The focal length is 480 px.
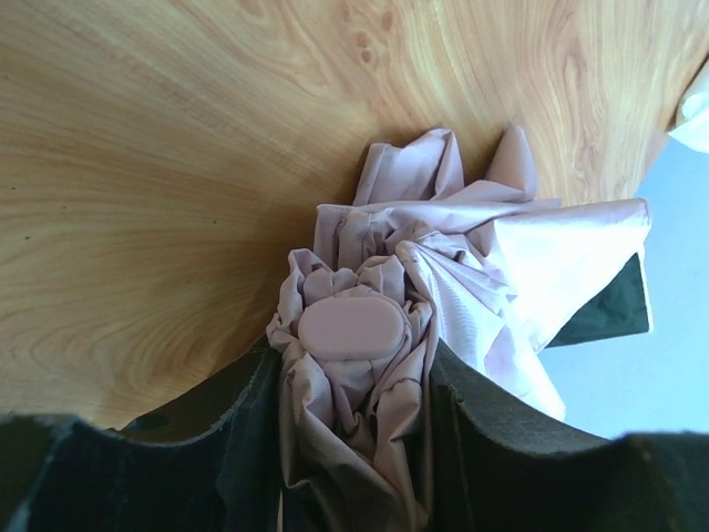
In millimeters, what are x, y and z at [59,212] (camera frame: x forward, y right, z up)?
(94, -58, 11)

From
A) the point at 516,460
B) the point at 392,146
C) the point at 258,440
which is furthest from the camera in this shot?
the point at 392,146

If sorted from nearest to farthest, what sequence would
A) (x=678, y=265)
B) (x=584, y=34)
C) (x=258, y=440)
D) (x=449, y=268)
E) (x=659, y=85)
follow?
(x=258, y=440)
(x=449, y=268)
(x=584, y=34)
(x=659, y=85)
(x=678, y=265)

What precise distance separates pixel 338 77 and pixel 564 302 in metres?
0.11

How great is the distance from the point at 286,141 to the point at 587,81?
0.24 metres

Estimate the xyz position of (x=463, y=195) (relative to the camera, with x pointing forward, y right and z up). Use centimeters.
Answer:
(16.6, 3.8, 2.4)

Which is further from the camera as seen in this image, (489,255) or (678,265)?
(678,265)

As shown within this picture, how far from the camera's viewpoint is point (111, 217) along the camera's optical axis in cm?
10.3

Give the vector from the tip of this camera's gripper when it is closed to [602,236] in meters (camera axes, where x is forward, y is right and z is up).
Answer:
(0.023, 0.090, 0.030)

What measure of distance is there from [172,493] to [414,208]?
0.359 ft

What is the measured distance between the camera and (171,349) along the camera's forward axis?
13.8cm

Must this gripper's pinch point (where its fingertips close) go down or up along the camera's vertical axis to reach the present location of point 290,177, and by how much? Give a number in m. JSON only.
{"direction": "up", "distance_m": 0.044}

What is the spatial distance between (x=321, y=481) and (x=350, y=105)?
0.10 m

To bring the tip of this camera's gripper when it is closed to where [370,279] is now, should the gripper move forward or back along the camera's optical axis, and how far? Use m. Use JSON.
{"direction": "back", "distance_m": 0.029}

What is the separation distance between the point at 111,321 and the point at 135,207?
1.20 inches

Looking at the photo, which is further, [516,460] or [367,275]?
[367,275]

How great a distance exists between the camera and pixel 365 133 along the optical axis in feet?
0.51

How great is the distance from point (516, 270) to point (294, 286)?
8.1 cm

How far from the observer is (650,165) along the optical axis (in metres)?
0.69

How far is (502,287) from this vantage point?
151 mm

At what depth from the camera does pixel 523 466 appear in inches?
1.87

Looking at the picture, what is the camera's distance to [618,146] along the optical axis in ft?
1.50

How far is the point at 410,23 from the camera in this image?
5.67 inches

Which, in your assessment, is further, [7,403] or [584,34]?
[584,34]

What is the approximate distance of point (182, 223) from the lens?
11.8 cm

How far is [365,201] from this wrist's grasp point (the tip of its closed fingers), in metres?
0.04

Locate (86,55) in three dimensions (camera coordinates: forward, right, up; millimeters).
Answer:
(84, -47, 37)
